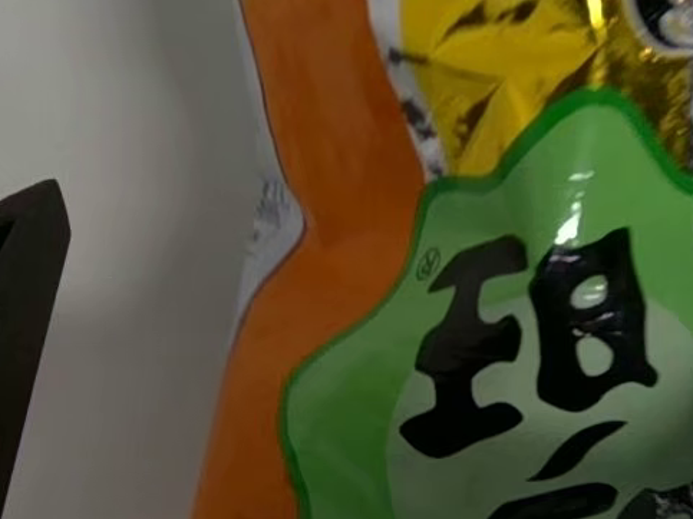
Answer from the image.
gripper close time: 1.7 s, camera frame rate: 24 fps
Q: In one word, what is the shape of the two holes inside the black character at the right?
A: Oval
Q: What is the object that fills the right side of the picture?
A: It is a shiny, colorful plastic package with large black characters on it.
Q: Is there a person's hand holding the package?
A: No, there is no hand in view.
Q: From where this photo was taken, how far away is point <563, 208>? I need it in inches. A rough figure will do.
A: Approx. 4 in.
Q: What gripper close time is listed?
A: 1.7 s
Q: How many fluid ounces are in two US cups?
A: 16 fluid ounces
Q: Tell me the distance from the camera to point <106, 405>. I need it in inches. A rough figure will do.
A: Approx. 6 in.
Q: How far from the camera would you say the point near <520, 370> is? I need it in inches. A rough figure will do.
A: Approx. 4 in.
